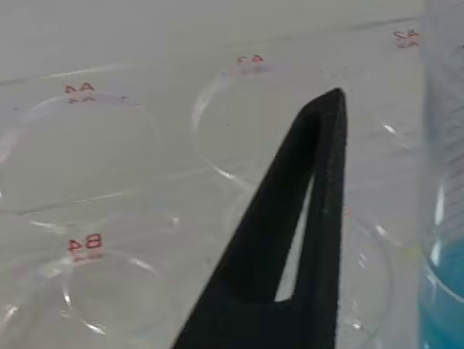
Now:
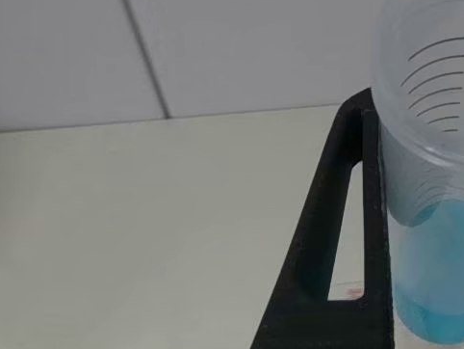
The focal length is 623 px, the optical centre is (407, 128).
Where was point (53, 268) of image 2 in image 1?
out of view
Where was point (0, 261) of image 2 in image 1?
out of view
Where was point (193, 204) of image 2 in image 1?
out of view
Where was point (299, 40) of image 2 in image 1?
out of view
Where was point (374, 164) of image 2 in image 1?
on the gripper
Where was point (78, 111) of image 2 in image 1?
out of view
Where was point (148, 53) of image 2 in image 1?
out of view
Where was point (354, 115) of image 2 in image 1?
on the gripper
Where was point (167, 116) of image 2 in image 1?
out of view
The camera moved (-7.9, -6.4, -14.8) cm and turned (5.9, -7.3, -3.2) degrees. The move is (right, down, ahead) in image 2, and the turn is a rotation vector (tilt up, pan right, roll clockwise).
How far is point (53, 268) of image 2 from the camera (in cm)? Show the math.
Same point in image 1: out of view, so can't triangulate
Estimated depth ≈ 36.4 cm
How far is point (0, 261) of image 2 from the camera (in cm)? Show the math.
Same point in image 1: out of view, so can't triangulate
Estimated depth ≈ 36.4 cm
